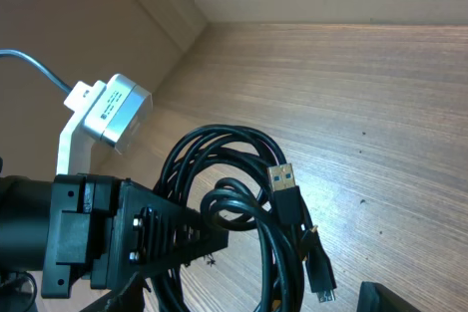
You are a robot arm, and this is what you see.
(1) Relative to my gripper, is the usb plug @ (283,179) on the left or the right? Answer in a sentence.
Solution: I'm going with right.
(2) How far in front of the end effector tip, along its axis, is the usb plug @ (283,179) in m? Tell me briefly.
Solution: Around 0.078 m to go.
